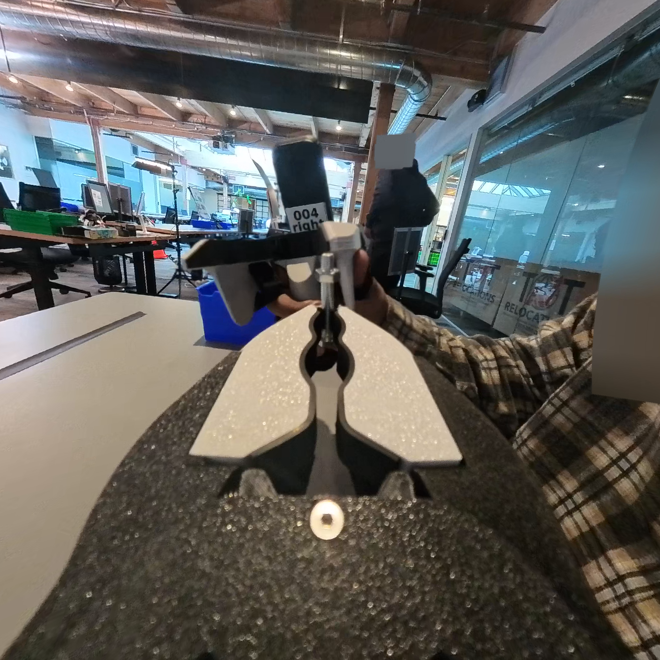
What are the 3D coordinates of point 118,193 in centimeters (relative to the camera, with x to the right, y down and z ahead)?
(-233.8, -150.6, 306.0)

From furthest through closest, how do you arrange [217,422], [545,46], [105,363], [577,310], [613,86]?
[545,46]
[613,86]
[105,363]
[577,310]
[217,422]

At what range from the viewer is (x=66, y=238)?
5.747ft

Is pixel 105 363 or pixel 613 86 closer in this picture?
pixel 105 363

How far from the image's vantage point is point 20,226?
177.8cm

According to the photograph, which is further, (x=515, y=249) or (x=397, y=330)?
(x=515, y=249)

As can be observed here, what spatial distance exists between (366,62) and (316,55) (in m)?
0.547

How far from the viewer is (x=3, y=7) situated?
9.484 ft

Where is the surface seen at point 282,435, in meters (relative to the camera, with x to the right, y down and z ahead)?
(-0.012, 0.026, 0.068)

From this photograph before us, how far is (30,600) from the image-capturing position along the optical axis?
16.3 centimetres

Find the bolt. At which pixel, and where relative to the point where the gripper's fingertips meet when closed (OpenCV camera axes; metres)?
(327,296), offset (0.000, -0.006, -0.013)

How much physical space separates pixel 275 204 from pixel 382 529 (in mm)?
2296

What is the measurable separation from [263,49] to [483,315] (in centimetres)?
388.6

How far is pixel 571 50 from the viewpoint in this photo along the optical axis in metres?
2.119

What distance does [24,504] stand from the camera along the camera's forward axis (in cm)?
21.2

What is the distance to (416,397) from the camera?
3.12 inches

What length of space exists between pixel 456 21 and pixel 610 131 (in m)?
1.965

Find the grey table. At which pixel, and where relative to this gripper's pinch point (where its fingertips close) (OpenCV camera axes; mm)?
(89, 357), offset (-365, 52, 278)

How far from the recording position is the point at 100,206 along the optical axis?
282.0 centimetres
